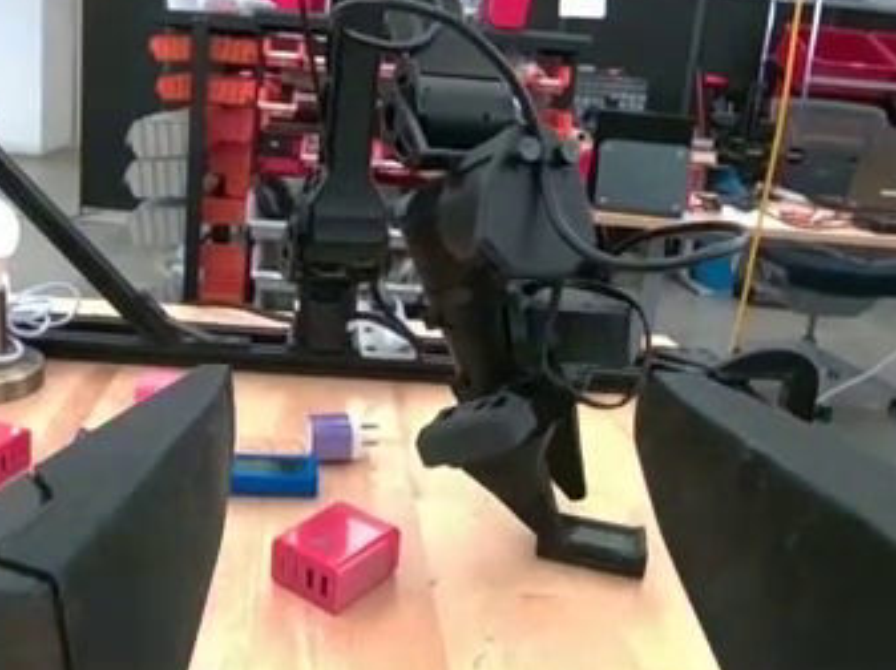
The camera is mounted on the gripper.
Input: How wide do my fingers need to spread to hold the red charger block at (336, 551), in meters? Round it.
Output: 0.05 m
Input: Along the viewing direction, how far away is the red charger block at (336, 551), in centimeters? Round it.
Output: 44 cm
